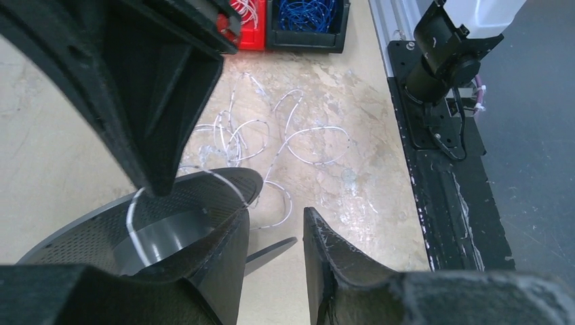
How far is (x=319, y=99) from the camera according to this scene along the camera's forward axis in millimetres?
444

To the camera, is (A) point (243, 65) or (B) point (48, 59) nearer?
(B) point (48, 59)

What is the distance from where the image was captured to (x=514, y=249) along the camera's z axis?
1.242 feet

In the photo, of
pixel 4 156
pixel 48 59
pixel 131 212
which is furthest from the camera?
pixel 4 156

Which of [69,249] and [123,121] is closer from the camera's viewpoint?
[123,121]

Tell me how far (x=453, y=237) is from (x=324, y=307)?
1.233ft

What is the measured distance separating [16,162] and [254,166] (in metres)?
0.298

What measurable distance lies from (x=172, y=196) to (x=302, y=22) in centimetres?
36.5

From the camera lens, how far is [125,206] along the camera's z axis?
7.22 inches

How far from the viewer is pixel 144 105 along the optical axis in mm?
126

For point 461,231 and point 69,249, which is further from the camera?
point 461,231

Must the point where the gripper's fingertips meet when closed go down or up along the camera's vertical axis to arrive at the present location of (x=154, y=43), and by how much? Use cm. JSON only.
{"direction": "up", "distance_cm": 7.7}

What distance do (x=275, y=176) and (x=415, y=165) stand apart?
20.0 centimetres

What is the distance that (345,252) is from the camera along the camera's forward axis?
0.089 meters

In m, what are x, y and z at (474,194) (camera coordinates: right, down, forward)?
(0.254, 0.041, 0.402)

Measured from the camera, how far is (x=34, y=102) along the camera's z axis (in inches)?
15.61

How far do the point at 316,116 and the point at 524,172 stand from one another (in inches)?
12.51

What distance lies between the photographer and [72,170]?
0.367 m

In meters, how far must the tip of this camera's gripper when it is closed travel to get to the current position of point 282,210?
0.229

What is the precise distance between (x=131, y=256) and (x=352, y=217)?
261mm

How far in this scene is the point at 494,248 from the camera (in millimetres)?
376

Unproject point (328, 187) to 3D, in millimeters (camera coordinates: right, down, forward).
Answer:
(49, 30, 393)

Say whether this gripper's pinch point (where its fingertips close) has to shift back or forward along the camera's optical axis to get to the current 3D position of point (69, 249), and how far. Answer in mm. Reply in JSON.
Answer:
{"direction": "forward", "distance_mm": 26}

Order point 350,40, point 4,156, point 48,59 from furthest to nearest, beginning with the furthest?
point 350,40, point 4,156, point 48,59

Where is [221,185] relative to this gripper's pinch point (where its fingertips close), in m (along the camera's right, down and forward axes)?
(-0.047, -0.009, 0.080)

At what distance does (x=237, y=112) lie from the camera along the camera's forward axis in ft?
1.384

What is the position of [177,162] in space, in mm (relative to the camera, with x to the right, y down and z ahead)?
(-60, -2, 152)
